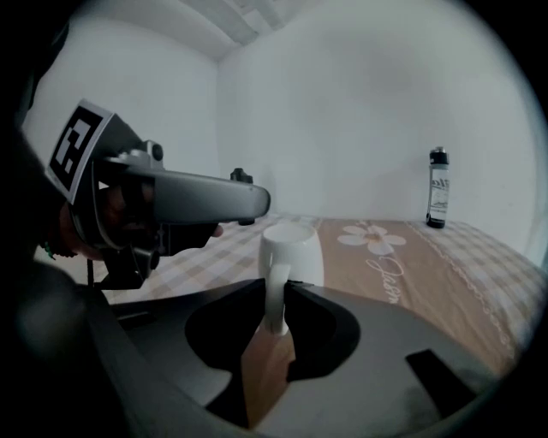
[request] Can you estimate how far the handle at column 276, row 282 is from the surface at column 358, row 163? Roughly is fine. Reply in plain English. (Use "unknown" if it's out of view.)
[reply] Roughly 50 centimetres in a straight line.
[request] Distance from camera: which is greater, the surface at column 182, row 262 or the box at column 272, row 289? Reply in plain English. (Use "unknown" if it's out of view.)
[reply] unknown
